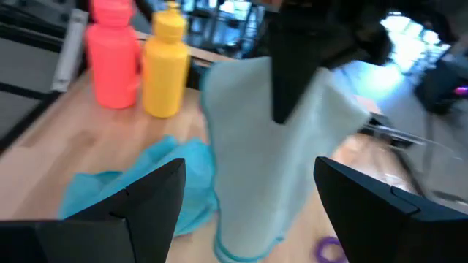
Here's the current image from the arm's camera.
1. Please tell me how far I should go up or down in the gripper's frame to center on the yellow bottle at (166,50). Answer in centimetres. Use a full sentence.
In the tool frame, the vertical correction needed to align with the yellow bottle at (166,50) is 4.2 centimetres up.
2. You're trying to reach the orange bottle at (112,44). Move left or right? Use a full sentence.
Compared with the jaws, the orange bottle at (112,44) is off to the left.
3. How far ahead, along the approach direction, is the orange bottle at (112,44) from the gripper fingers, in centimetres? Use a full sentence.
The orange bottle at (112,44) lies ahead of the gripper tips, along the gripper axis, by 27.2 centimetres.
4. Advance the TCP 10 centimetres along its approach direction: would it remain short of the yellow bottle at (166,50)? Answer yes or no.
Yes.
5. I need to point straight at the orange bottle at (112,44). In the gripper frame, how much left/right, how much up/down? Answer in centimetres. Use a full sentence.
To center the orange bottle at (112,44) on the tool axis, the gripper moves 18.7 centimetres left and 5.1 centimetres up.
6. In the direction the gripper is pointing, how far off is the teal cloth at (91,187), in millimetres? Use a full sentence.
The forward distance from the fingertips along the approach axis to the teal cloth at (91,187) is 155 millimetres.
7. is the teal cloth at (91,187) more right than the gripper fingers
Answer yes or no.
No.
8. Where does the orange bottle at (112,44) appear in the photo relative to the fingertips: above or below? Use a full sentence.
In the photo, the orange bottle at (112,44) is above the fingertips.
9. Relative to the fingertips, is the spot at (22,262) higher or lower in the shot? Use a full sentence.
The spot at (22,262) is lower in the shot.
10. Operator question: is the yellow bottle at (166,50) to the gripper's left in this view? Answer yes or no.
Yes.
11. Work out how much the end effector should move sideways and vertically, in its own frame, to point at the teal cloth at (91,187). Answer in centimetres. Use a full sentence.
To line the gripper up with the teal cloth at (91,187) in its own frame, it should move 18.7 centimetres left and 11.5 centimetres down.
